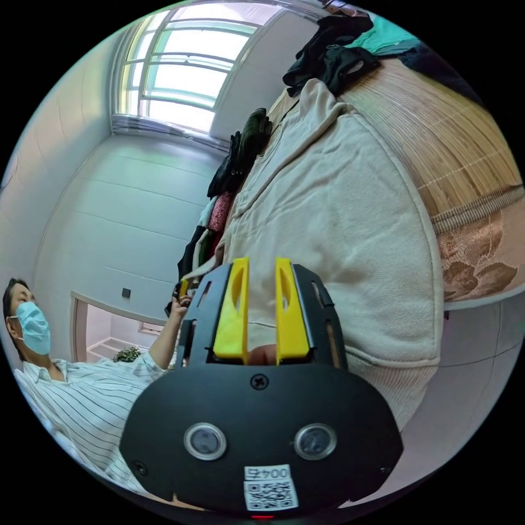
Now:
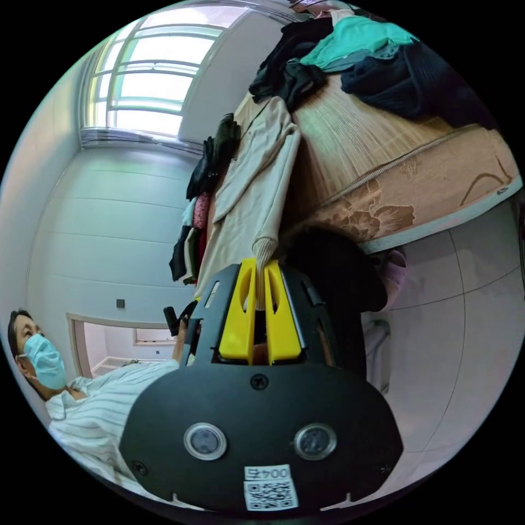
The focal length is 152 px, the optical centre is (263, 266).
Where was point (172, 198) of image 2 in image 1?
[197, 194]
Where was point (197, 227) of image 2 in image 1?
[213, 229]
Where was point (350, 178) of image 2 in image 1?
[465, 194]
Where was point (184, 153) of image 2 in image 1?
[215, 151]
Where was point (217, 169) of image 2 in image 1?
[242, 167]
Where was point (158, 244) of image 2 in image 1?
[175, 240]
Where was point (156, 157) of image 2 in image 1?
[185, 151]
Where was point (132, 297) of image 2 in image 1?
[139, 289]
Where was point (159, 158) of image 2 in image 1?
[189, 153]
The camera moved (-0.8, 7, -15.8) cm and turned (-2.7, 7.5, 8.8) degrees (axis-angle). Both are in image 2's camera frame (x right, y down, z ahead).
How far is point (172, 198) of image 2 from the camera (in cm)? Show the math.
Match in image 1: (197, 194)
Lens distortion: too large to triangulate
Estimated depth ≈ 200.0 cm
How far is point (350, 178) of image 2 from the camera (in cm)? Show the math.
Match in image 1: (465, 194)
Lens distortion: too large to triangulate
Estimated depth ≈ 21.3 cm
